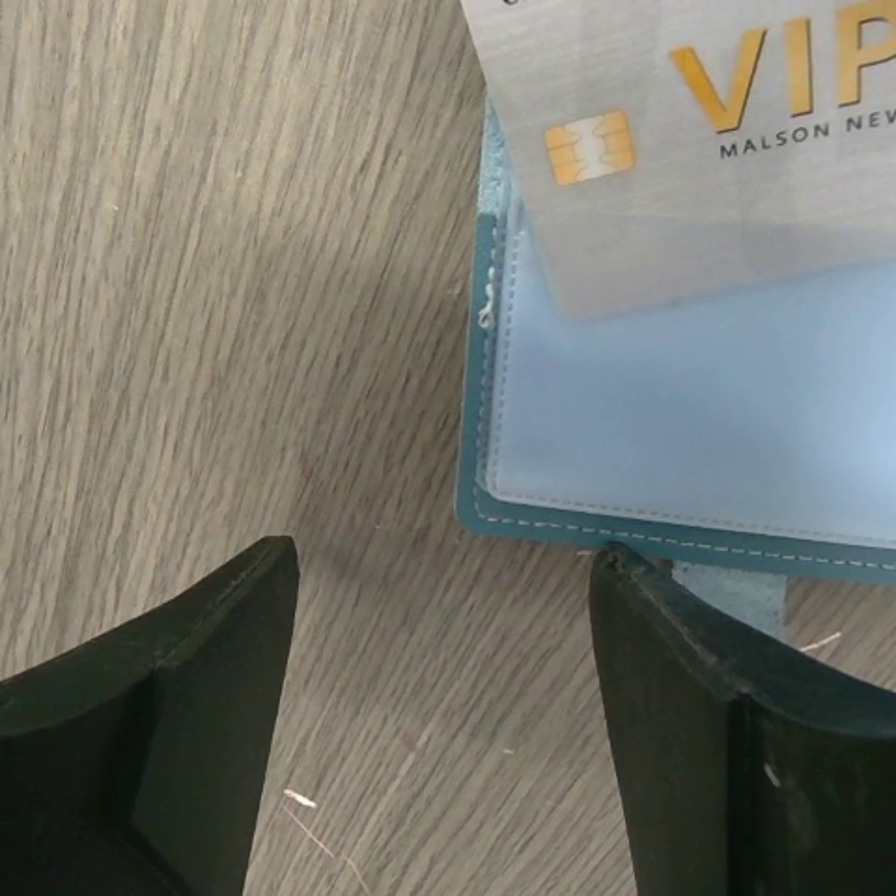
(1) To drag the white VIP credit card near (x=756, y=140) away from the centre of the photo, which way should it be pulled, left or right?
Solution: right
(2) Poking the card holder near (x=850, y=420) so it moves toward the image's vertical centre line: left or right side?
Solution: right
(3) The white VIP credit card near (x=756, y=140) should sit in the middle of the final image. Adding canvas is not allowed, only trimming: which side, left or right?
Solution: left
